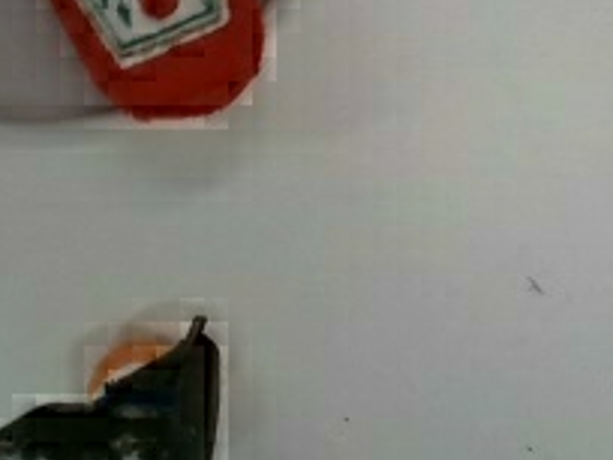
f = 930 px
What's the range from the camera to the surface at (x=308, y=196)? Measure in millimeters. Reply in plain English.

In this image, the depth of the surface at (x=308, y=196) is roughly 383mm.

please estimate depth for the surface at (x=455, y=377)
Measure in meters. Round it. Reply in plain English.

From where the picture was taken, the surface at (x=455, y=377) is about 0.37m away.

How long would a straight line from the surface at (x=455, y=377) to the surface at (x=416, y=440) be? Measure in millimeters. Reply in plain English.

The real-world distance between the surface at (x=455, y=377) and the surface at (x=416, y=440) is approximately 29mm.

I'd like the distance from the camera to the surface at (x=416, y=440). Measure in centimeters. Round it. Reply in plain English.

In camera coordinates, the surface at (x=416, y=440) has a depth of 37cm.

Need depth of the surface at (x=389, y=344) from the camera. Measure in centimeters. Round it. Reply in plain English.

Looking through the camera, the surface at (x=389, y=344) is about 37cm away.

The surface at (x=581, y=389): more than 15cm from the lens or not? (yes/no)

yes

